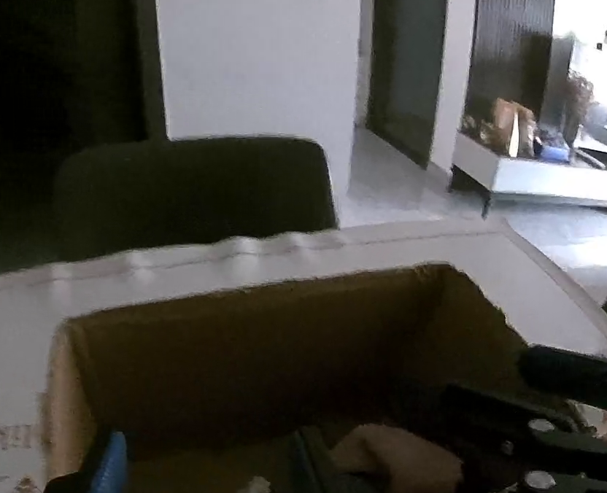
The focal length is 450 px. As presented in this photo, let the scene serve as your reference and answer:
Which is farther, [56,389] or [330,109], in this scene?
[330,109]

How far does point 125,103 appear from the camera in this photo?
1309mm

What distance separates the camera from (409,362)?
1.010 ft

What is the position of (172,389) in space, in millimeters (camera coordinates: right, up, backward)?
(-75, -83, -244)

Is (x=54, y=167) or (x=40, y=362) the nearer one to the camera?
(x=40, y=362)

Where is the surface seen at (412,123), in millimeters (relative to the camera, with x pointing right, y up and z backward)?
(808, 896, -3115)

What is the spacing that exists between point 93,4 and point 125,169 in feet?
3.139

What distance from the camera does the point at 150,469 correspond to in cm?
27.4

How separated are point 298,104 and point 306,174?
840 millimetres

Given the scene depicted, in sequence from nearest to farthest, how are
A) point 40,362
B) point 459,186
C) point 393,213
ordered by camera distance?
point 40,362 < point 393,213 < point 459,186

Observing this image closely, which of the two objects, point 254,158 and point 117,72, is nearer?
point 254,158

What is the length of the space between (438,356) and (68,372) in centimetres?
22.9

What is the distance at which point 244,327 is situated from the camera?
238mm

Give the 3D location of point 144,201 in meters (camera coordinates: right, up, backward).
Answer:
(-0.198, 0.061, -0.543)

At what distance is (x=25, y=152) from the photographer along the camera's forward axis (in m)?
1.264

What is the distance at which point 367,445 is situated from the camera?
0.837ft

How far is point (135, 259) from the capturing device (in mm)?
509

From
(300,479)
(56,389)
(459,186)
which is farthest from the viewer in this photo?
(459,186)

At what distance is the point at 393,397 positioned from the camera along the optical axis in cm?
32.0

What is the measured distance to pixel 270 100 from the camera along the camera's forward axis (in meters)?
1.322

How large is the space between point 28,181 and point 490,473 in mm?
1545

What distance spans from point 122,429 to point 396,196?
7.925 ft

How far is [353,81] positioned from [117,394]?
133.2cm
